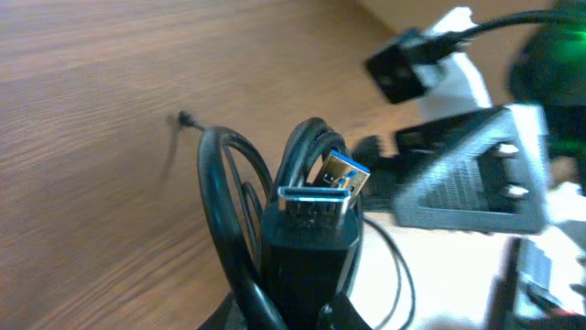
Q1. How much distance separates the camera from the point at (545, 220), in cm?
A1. approximately 14.4 centimetres

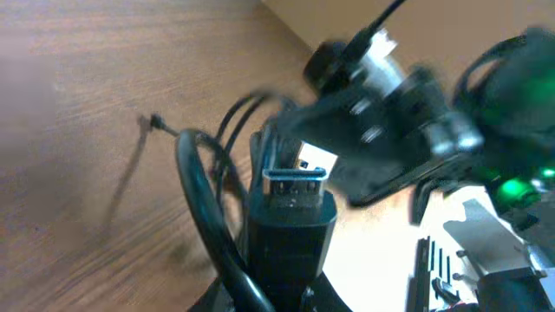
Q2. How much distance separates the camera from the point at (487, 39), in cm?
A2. approximately 66.9 centimetres

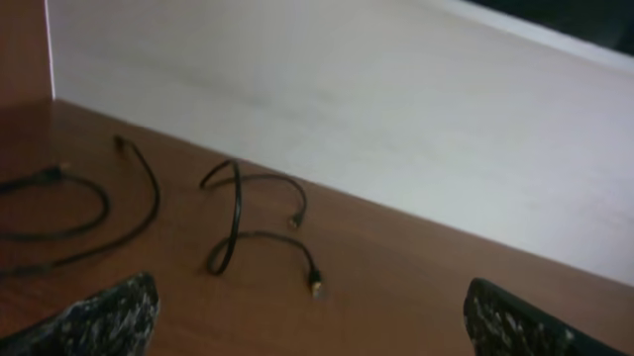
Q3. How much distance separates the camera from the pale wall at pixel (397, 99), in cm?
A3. approximately 57.4 centimetres

